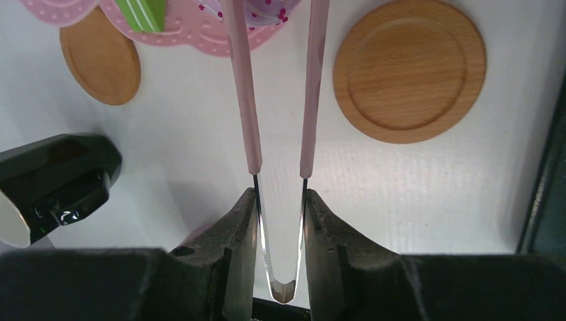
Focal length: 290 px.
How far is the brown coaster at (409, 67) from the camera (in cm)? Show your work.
Physical span ≈ 8.8 cm
Edges: (334, 71), (484, 71)
Apparent span = 484 − 334 = 150 px
Depth = focal length × physical span / apparent span = 290 × 8.8 / 150 = 17.0 cm
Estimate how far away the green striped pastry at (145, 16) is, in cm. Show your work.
Physical span ≈ 3.0 cm
Edges: (124, 16), (164, 16)
Apparent span = 164 − 124 = 40 px
Depth = focal length × physical span / apparent span = 290 × 3.0 / 40 = 21.8 cm
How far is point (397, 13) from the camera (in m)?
0.166
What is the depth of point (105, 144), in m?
0.312
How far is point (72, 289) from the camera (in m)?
0.031
